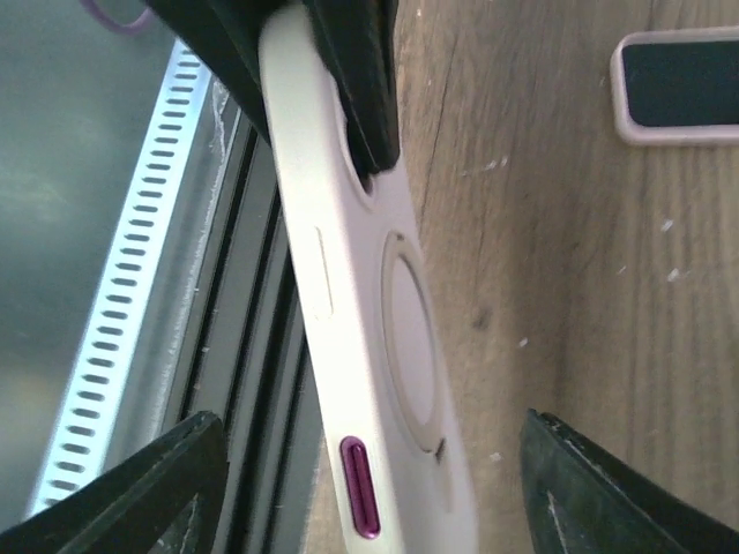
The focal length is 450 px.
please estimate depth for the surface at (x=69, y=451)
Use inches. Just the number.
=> 11.2
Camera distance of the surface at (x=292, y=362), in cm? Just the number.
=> 29.2
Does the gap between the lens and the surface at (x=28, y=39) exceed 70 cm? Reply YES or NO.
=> NO
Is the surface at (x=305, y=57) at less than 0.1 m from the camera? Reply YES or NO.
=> YES
